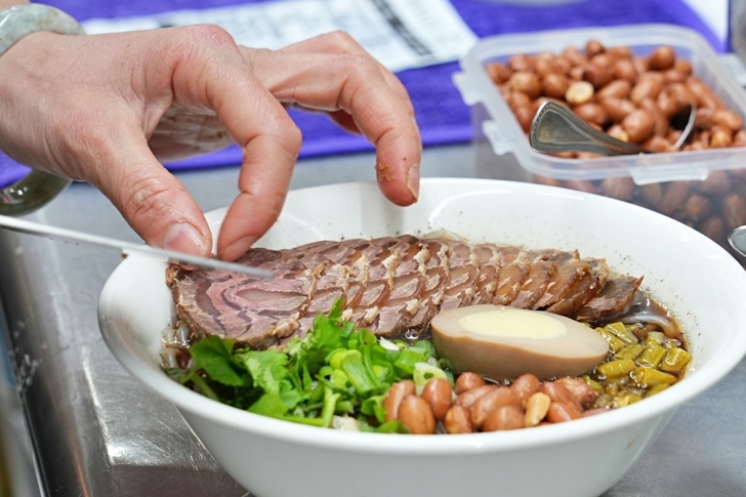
(1) Which is at a greater distance from the camera, the white ceramic bowl @ x=483, y=462 or the sliced braised beef?
Solution: sliced braised beef
(2) For this image, determine the depth of the plastic container of peanuts @ x=639, y=179. [millimeters] Leave out the unit.
Solution: 665
(3) What's the camera's distance to point x=399, y=128 (millimeters)? Leave out the unit.
Solution: 620
(4) What's the distance to point x=295, y=303 from the camera position (millimeters)? Leave out the unit.
Solution: 577
(5) Tell me how far it is between the sliced braised beef @ x=389, y=286 and the white ceramic bowl @ x=483, y=462. [millimeters] Leave out the unit.
Solution: 103
